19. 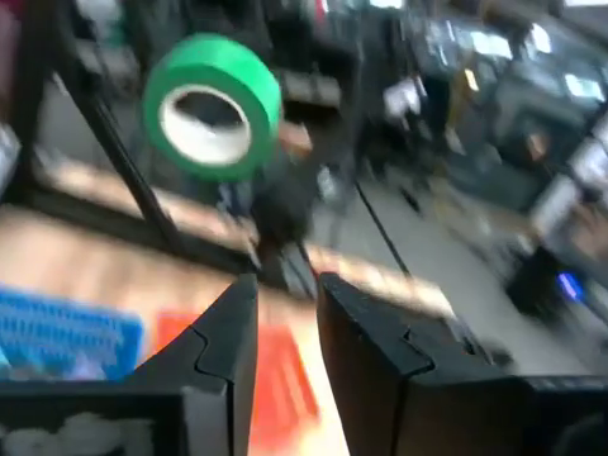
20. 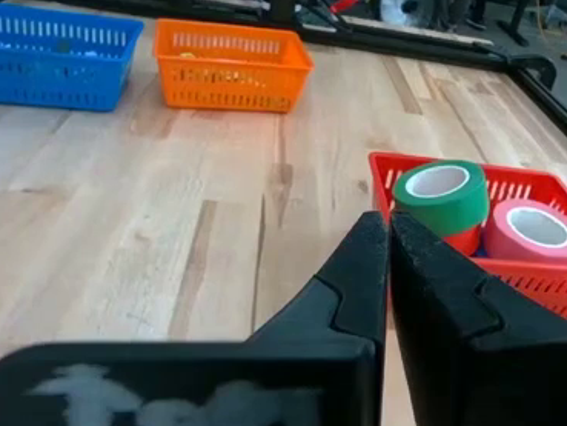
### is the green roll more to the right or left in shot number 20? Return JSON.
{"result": "right"}

